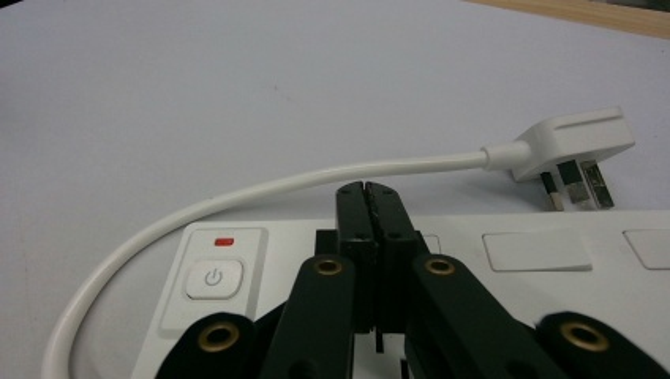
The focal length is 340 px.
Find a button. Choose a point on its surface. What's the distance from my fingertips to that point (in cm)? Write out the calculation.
Where the fingertips would meet: at (361, 209), depth ≈ 11.2 cm
Button: at (215, 275), depth ≈ 11.0 cm
Ahead = object depth − fingertip depth = 11.0 − 11.2 = -0.2 cm
Right of the fingertips ≈ -4.7 cm
Down from the fingertips ≈ 2.1 cm
Distance = √(ahead² + right² + down²) = √((-0.2)² + (-4.7)² + 2.1²) = 5.2 cm
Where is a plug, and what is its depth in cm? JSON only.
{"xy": [561, 147], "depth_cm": 12.8}
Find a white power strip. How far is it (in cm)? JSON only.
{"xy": [577, 262], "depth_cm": 10.4}
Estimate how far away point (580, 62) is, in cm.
21.4
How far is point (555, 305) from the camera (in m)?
0.097
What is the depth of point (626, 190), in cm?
14.9
